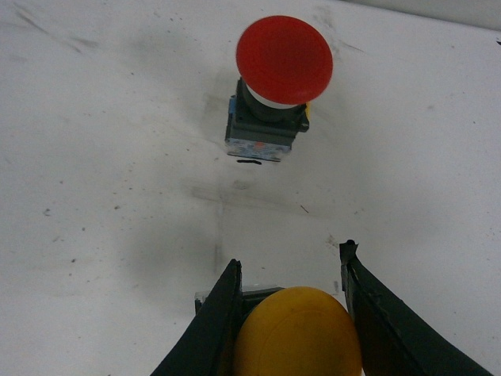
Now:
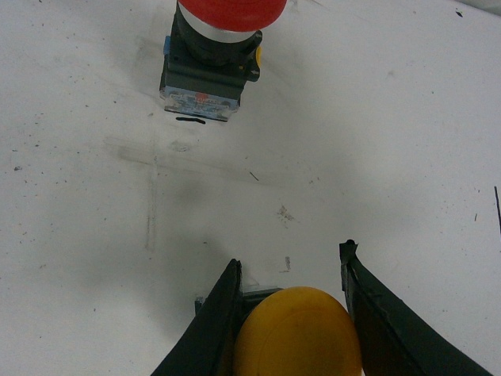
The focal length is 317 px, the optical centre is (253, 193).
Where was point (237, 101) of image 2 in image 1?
[289, 147]
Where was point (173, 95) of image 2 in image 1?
[235, 144]
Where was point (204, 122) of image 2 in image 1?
[261, 163]
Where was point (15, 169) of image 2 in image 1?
[115, 208]
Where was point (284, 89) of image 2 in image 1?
[330, 129]
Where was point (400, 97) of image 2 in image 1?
[441, 129]
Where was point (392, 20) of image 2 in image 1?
[430, 57]
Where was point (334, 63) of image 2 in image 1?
[374, 103]
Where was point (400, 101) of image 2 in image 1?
[441, 133]
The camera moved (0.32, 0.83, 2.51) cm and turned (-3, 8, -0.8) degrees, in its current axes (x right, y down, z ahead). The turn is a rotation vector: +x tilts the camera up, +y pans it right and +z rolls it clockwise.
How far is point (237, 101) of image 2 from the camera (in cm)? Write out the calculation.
Match in image 1: (289, 147)
Lens distortion: small
Corrected for the turn = (289, 147) rotated by (3, -8, 0.8) degrees = (245, 130)
Shift in y = 130 - 101 = 29 px
Pixels from centre = 130 - 193 = -63 px
Depth = (focal length * move down - pixels from centre * move ahead) / shift = (317 * 0.83 - (-63) * 2.51) / 29 = (263.11 - (-158.13)) / 29 = 421.24 / 29 = 14.5 cm
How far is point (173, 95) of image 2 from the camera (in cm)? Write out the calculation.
Match in image 1: (235, 144)
Lens distortion: small
Corrected for the turn = (235, 144) rotated by (3, -8, 0.8) degrees = (190, 125)
Shift in y = 125 - 95 = 30 px
Pixels from centre = 125 - 193 = -68 px
Depth = (focal length * move down - pixels from centre * move ahead) / shift = (317 * 0.83 - (-68) * 2.51) / 30 = (263.11 - (-170.68)) / 30 = 433.79 / 30 = 14.5 cm
